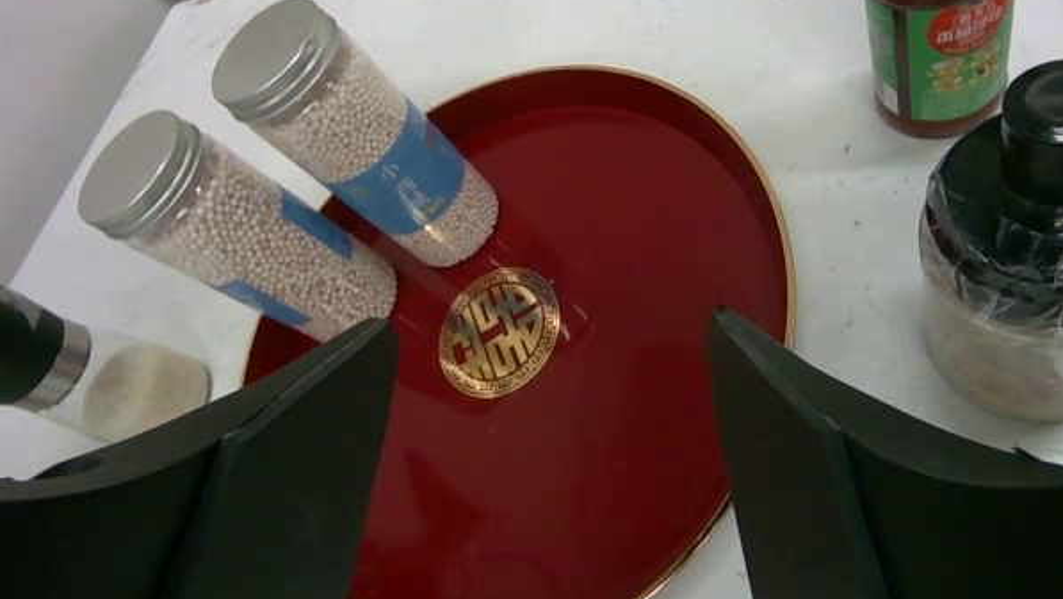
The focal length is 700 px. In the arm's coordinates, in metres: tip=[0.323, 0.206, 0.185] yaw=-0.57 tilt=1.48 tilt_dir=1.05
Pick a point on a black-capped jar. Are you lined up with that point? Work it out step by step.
Black-capped jar: pixel (1033, 271)
Going straight down, the gripper lands at: (740, 499)
Error right in the picture ~ 0.101 m
Error up in the picture ~ 0.018 m
Picture right, in the arm's axes = (cos(yaw), sin(yaw)) = (cos(-0.57), sin(-0.57)) = (0.842, -0.540)
Picture up, in the arm's axes = (-sin(yaw), cos(yaw)) = (0.540, 0.842)
Move = error right * picture right + error up * picture up = 0.101 * (0.842, -0.540) + 0.018 * (0.540, 0.842) = (0.095, -0.039) m
Goal = tip + move = (0.323, 0.206) + (0.095, -0.039) = (0.418, 0.167) m
Length of the move = sqrt(0.095**2 + (-0.039)**2) = 0.103 m
Lined up (within 0.02 m)? 0.103 >= 0.02, so no
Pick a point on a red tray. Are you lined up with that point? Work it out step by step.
Red tray: pixel (622, 218)
Going straight down, the gripper lands at: (740, 499)
Error right in the picture ~ -0.039 m
Error up in the picture ~ 0.142 m
Picture right, in the arm's axes = (cos(yaw), sin(yaw)) = (cos(-0.57), sin(-0.57)) = (0.842, -0.540)
Picture up, in the arm's axes = (-sin(yaw), cos(yaw)) = (0.540, 0.842)
Move = error right * picture right + error up * picture up = -0.039 * (0.842, -0.540) + 0.142 * (0.540, 0.842) = (0.044, 0.141) m
Goal = tip + move = (0.323, 0.206) + (0.044, 0.141) = (0.367, 0.347) m
Length of the move = sqrt(0.044**2 + 0.141**2) = 0.148 m
Lined up (within 0.02 m)? 0.148 >= 0.02, so no
